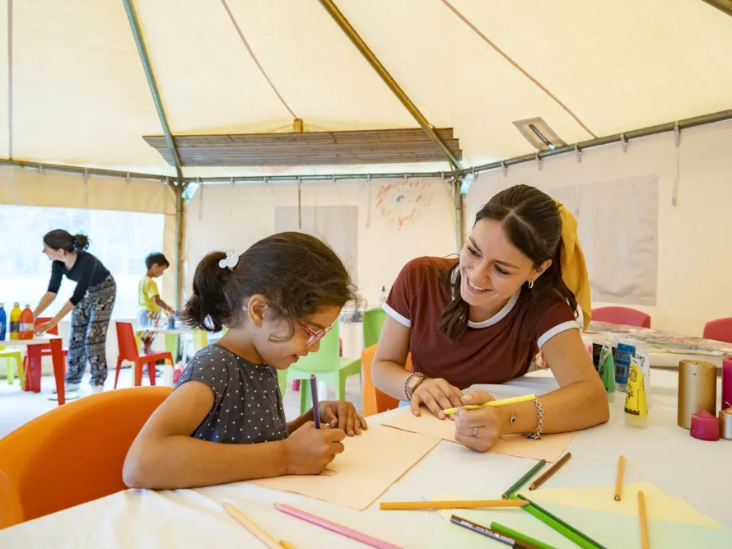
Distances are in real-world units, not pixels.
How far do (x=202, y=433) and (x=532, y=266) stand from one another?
0.85 metres

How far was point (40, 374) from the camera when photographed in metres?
4.36

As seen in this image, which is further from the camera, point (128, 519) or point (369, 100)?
point (369, 100)

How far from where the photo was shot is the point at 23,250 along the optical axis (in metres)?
4.78

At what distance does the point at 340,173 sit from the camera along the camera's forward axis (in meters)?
5.02

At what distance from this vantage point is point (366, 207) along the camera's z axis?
4.98m

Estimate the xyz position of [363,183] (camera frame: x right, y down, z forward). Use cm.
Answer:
(-2, -90, 499)

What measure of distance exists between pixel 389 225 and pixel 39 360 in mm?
3205

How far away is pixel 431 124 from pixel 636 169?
1.67 metres

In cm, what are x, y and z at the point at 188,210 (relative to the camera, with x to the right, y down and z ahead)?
(-179, -65, 521)

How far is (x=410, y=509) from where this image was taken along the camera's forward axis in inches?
26.5

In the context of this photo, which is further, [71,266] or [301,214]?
[301,214]

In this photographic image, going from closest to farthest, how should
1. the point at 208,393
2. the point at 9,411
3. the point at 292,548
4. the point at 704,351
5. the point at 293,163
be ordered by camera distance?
the point at 292,548 < the point at 208,393 < the point at 704,351 < the point at 9,411 < the point at 293,163

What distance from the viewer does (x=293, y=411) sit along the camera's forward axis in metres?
3.56

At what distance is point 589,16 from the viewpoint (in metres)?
2.59

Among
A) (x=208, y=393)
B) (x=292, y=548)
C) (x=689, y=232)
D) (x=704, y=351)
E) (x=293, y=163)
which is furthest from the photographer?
(x=293, y=163)

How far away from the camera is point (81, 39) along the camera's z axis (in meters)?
3.56

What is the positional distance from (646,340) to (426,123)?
2716mm

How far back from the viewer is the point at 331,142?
4.54 metres

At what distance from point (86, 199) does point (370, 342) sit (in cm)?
322

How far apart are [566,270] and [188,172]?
4.56m

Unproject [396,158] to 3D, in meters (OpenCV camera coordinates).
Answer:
(0.28, -1.08, 4.71)

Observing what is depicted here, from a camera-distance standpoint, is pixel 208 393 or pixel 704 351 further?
pixel 704 351
